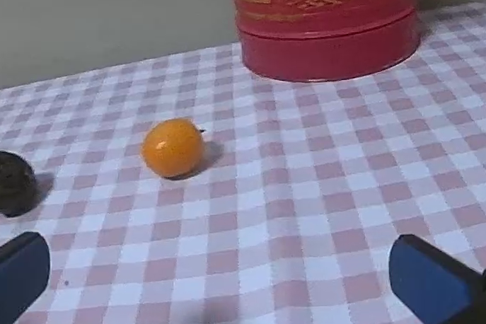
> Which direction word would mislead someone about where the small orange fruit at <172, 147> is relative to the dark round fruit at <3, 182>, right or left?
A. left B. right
A.
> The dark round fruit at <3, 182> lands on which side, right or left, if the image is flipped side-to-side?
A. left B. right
B.
